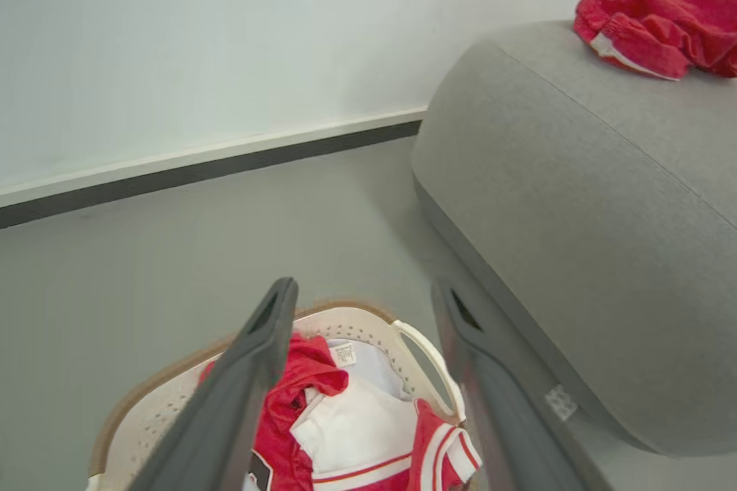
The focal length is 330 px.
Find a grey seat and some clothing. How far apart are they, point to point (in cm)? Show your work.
Grey seat: at (604, 176), depth ≈ 32.8 cm
Clothing: at (379, 445), depth ≈ 33.1 cm
Difference in the image plane ≈ 35.3 cm
Depth difference = 33.1 - 32.8 = 0.3 cm
Straight-line distance = sqrt(difference in the image plane^2 + depth difference^2) = sqrt(35.3^2 + 0.3^2) = 35.3 cm
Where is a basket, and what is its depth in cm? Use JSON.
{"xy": [352, 321], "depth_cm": 39.2}
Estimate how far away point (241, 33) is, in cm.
48.2
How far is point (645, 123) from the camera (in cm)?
32.0
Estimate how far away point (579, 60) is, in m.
0.369
